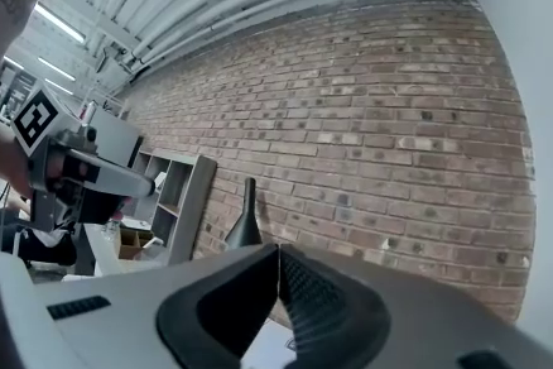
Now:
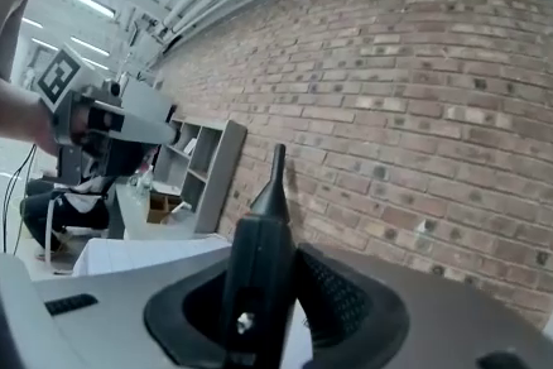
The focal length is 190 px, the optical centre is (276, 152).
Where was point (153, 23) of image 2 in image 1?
[122, 51]
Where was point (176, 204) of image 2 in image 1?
[147, 239]
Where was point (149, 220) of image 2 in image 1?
[121, 256]
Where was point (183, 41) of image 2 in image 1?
[151, 71]
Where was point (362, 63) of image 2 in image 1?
[322, 102]
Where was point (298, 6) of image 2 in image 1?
[264, 48]
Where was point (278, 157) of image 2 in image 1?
[249, 190]
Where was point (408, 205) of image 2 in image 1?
[371, 226]
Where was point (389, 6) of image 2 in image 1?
[345, 50]
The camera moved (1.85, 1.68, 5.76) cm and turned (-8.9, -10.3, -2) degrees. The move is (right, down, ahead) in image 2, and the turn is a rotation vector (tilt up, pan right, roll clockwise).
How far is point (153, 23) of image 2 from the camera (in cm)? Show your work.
In image 1: (122, 51)
Lens distortion: too large to triangulate
Depth ~ 294.2 cm
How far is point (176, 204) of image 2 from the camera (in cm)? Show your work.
In image 1: (147, 239)
Lens distortion: too large to triangulate
Depth ~ 96.5 cm
